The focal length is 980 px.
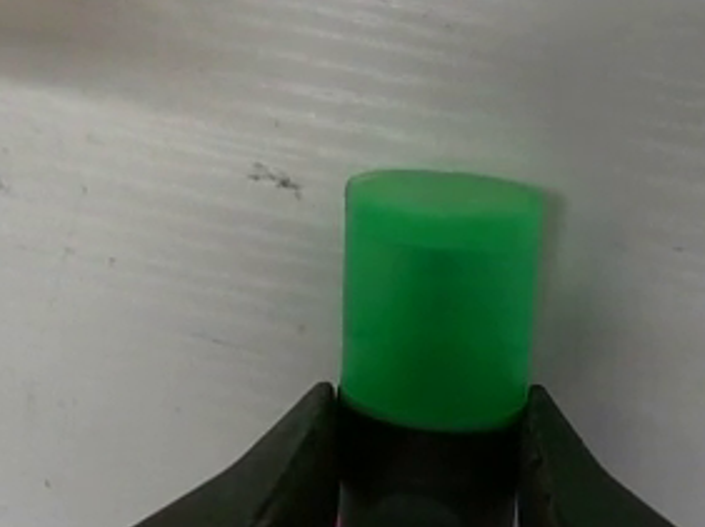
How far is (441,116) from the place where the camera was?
138mm

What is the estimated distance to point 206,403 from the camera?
0.531 ft

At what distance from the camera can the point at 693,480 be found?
5.87 inches

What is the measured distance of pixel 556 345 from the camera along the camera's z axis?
14.6 centimetres

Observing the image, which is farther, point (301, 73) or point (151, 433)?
point (151, 433)

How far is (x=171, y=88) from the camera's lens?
144 millimetres

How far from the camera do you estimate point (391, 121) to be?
13.9 centimetres

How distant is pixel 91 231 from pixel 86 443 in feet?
0.125

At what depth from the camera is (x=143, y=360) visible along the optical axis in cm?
16.1

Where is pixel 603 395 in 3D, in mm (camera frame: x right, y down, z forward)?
(39, 20, 147)

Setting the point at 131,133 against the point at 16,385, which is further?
the point at 16,385

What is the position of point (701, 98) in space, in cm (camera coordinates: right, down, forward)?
(4.7, -2.2, 12.9)

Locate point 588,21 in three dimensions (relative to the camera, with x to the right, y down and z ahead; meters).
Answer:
(0.031, -0.032, 0.129)

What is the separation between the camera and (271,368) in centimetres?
15.7

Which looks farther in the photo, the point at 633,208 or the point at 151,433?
the point at 151,433

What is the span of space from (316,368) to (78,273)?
4.0 centimetres

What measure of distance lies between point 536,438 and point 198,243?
60 millimetres

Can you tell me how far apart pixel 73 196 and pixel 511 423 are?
0.074 metres

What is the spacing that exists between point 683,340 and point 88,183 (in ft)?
0.302

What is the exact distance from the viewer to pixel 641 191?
0.135 metres

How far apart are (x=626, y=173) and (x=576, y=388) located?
35 mm
